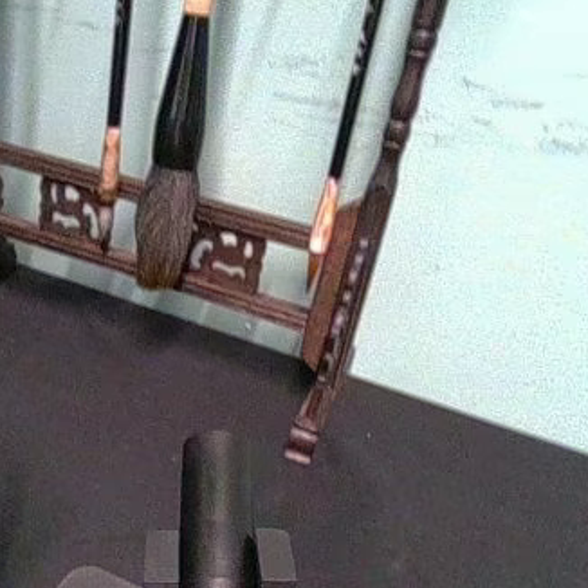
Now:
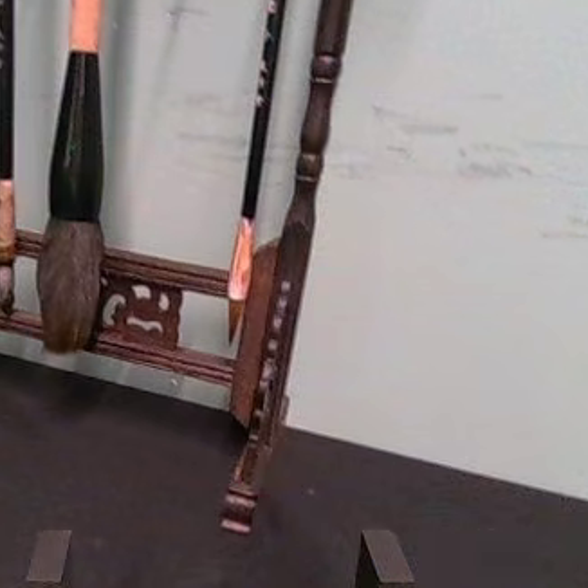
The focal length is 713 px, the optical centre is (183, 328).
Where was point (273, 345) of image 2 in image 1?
[347, 296]
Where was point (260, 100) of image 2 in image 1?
[356, 68]
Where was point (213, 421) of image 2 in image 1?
[283, 362]
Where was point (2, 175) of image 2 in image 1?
[111, 123]
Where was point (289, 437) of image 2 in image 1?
[352, 383]
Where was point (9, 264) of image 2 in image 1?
[110, 205]
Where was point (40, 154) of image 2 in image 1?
[146, 105]
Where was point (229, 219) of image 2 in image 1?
[317, 177]
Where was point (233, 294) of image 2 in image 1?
[314, 247]
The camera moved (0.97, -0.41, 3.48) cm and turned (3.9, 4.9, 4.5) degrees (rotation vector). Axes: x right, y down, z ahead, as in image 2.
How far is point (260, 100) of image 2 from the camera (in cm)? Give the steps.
Match in image 1: (356, 68)
Lens distortion: small
With the camera's turn undone = (356, 68) rotated by (-3.9, -4.9, -4.5) degrees = (271, 115)
Parallax in y = 115 - 100 = 15 px
Pixels from centre = 115 - 328 = -213 px
Depth = (focal length × move down - pixels from centre × move ahead) / parallax = (713 × (-0.41) - (-213) × 3.48) / 15 = (-292.33 - (-741.24)) / 15 = 448.91 / 15 = 29.9 cm
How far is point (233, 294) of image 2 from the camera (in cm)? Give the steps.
Match in image 1: (314, 247)
Lens distortion: small
With the camera's turn undone = (314, 247) rotated by (-3.9, -4.9, -4.5) degrees = (247, 289)
Parallax in x = 247 - 233 = 14 px
Pixels from centre = 247 - 183 = 64 px
Depth = (focal length × move right - pixels from centre × move ahead) / parallax = (713 × 0.97 - 64 × 3.48) / 14 = (691.61 - 222.72) / 14 = 468.89 / 14 = 33.5 cm
